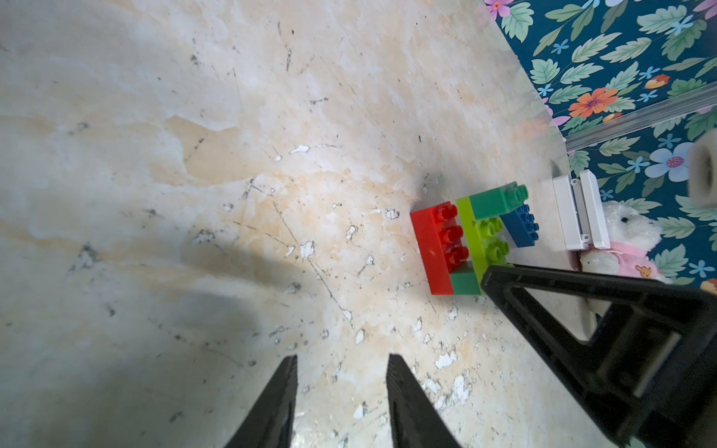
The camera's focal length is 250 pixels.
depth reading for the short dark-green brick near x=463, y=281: 181mm
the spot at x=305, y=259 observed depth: 137mm
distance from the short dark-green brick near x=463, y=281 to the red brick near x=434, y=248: 29mm
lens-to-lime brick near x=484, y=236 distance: 172mm
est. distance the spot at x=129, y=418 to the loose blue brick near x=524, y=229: 376mm
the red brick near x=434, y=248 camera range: 190mm
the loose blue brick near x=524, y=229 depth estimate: 310mm
